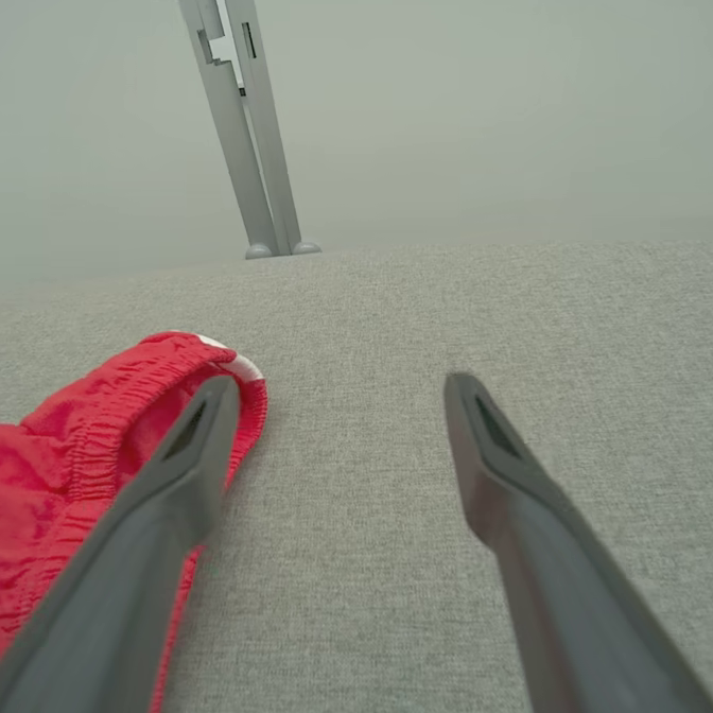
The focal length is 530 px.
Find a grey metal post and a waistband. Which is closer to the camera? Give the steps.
Grey metal post: pixel (240, 105), depth: about 61.6 cm
Waistband: pixel (108, 435), depth: about 19.0 cm
Compare the depths: 19.0 < 61.6
Closer to the camera: waistband
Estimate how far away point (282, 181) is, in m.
0.663
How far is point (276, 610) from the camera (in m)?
0.184
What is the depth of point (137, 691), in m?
0.063
